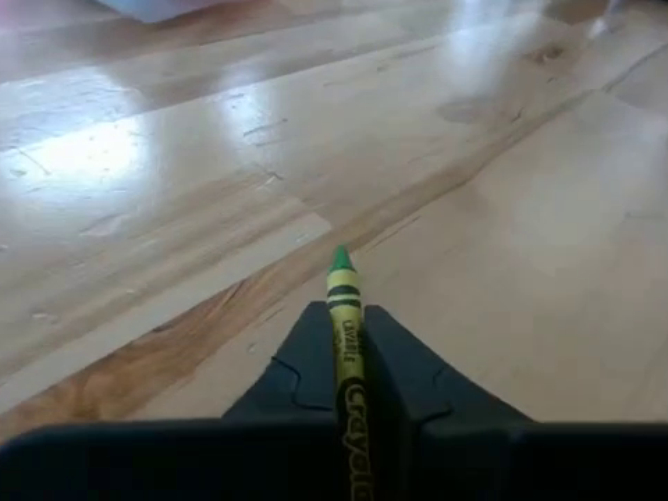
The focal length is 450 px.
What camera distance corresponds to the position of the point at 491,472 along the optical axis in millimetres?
45

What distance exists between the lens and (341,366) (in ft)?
0.303

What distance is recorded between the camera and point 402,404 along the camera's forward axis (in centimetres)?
7.0

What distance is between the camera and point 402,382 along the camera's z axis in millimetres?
73

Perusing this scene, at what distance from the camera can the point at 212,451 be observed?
0.034m

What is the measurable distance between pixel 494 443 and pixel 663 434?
1.4 cm

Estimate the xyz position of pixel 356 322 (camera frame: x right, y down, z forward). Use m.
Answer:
(0.005, 0.016, 0.103)

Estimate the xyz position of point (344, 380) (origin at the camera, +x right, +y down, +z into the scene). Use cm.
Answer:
(0.2, 2.6, 9.0)

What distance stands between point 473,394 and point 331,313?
0.141ft

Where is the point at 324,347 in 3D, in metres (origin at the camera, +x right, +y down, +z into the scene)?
(-0.002, 0.018, 0.082)

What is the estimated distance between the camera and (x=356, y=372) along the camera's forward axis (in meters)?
0.092

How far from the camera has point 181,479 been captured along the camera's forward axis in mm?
34

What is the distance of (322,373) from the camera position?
0.073 m

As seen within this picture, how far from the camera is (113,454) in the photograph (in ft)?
0.109
